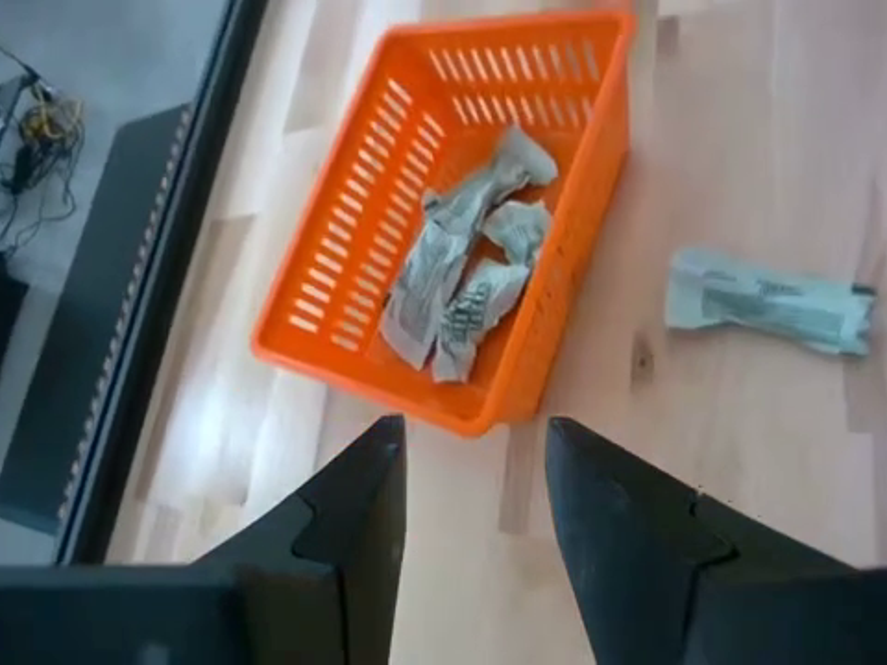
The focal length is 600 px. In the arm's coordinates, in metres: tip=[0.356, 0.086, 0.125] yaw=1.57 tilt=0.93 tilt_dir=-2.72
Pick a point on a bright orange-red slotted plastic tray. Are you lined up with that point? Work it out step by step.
Bright orange-red slotted plastic tray: pixel (468, 76)
Where the gripper would land if it went straight down: (622, 535)
Error right in the picture ≈ -0.025 m
Error up in the picture ≈ 0.182 m
Picture right, in the arm's axes = (cos(yaw), sin(yaw)) = (cos(1.57), sin(1.57)) = (0.001, 1.000)
Picture up, in the arm's axes = (-sin(yaw), cos(yaw)) = (-1.000, 0.001)
Move = error right × picture right + error up × picture up = -0.025 × (0.001, 1.000) + 0.182 × (-1.000, 0.001) = (-0.182, -0.025) m
Goal = tip + move = (0.356, 0.086) + (-0.182, -0.025) = (0.174, 0.061) m
Distance to move = √((-0.182)² + (-0.025)²) = 0.184 m
Lined up (within 0.02 m)? 0.184 ≥ 0.02, so no
